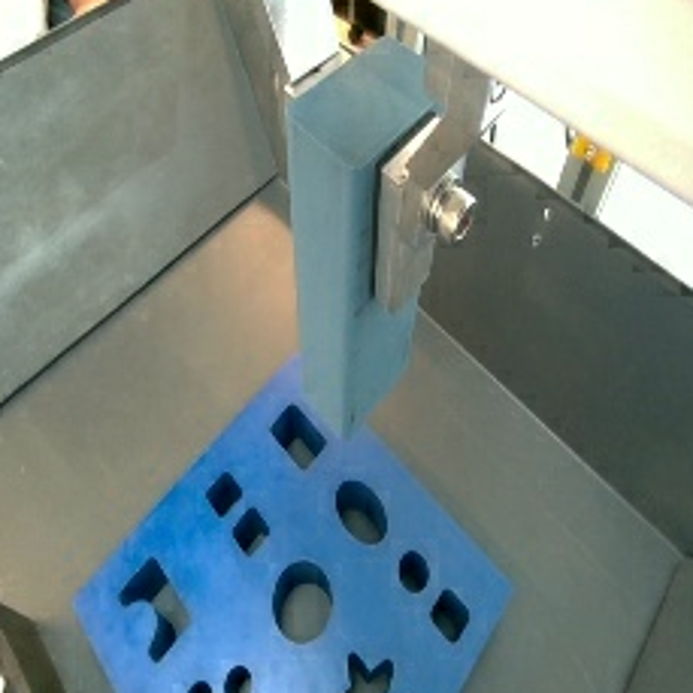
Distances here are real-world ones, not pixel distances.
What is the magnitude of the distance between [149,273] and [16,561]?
0.247 meters

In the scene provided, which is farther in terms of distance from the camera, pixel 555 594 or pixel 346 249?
pixel 555 594

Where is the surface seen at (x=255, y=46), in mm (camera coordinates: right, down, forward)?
(-105, -260, 539)

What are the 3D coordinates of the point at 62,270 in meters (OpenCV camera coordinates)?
(-0.296, -0.059, 0.479)

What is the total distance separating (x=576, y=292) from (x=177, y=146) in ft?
1.419

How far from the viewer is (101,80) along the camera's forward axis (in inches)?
19.35

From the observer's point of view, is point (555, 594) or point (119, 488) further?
point (119, 488)

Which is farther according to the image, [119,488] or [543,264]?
[119,488]

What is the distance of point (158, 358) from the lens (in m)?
0.485

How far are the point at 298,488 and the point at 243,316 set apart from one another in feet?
0.617

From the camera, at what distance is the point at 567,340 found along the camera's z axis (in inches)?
15.69

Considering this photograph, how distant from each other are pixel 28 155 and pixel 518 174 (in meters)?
0.463

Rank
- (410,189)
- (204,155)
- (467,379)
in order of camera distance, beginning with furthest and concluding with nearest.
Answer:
(204,155)
(467,379)
(410,189)

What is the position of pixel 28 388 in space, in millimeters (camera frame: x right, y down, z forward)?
(-323, 32, 467)

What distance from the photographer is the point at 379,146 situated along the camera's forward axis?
0.380ft

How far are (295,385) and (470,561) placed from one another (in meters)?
0.178

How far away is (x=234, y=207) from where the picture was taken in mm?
577

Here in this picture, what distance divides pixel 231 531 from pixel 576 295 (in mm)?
302

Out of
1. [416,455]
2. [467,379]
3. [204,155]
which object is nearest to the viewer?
[416,455]

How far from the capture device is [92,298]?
1.625ft

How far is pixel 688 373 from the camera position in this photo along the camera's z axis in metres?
0.336

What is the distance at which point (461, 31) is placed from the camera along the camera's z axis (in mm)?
76

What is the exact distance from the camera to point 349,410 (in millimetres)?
177
